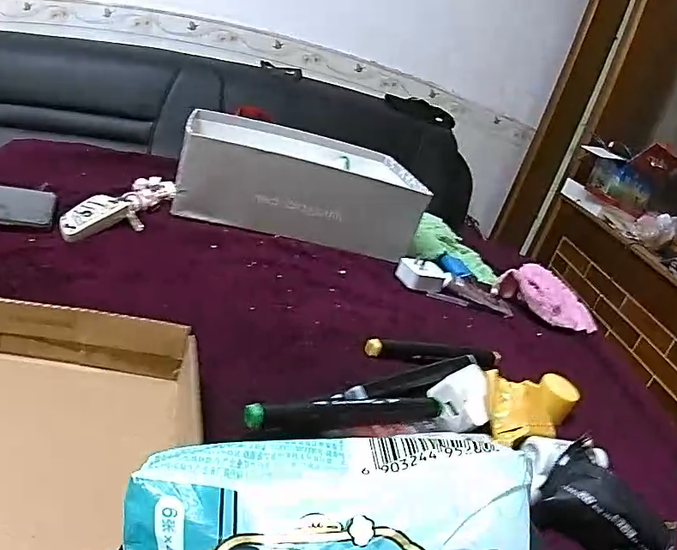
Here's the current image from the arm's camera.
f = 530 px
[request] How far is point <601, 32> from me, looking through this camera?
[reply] 153 centimetres
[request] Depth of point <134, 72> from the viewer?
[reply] 135 centimetres
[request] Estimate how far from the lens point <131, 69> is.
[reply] 135 centimetres
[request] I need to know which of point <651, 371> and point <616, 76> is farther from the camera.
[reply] point <616, 76>
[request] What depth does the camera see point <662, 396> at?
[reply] 101 centimetres
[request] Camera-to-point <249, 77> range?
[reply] 150 centimetres
